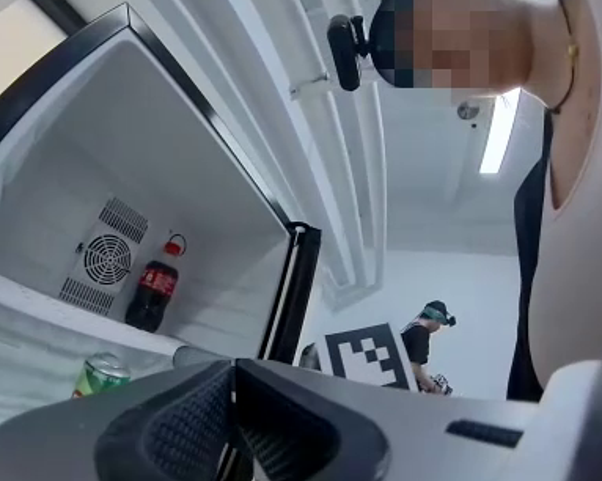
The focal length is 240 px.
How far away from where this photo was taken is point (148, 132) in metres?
0.221

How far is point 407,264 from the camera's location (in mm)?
2992

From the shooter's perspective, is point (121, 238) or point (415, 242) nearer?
point (121, 238)

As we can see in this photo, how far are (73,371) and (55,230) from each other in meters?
0.220

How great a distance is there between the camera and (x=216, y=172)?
285 millimetres

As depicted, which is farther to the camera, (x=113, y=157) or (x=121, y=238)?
(x=121, y=238)

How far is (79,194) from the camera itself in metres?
0.238

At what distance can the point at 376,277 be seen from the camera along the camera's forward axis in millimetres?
2710

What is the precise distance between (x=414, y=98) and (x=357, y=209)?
4.473ft

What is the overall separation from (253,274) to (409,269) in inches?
115.73

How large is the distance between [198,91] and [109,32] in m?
0.108

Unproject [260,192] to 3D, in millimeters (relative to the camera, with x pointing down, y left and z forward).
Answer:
(-68, 55, 327)

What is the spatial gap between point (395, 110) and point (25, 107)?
2.705 meters

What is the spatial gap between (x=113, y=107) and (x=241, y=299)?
0.336m

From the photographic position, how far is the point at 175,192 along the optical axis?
0.333 m

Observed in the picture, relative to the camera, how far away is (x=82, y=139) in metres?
0.217

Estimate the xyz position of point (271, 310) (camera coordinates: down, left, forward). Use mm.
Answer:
(111, 44, 368)

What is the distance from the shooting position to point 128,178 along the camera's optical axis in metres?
0.301

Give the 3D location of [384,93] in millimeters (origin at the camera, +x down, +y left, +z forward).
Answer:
(-1345, -847, 2079)

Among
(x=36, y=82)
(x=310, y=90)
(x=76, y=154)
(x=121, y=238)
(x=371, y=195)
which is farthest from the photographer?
(x=371, y=195)

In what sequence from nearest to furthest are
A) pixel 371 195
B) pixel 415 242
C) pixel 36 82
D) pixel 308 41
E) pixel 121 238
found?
pixel 36 82 → pixel 121 238 → pixel 308 41 → pixel 371 195 → pixel 415 242

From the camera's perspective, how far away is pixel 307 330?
1.975m
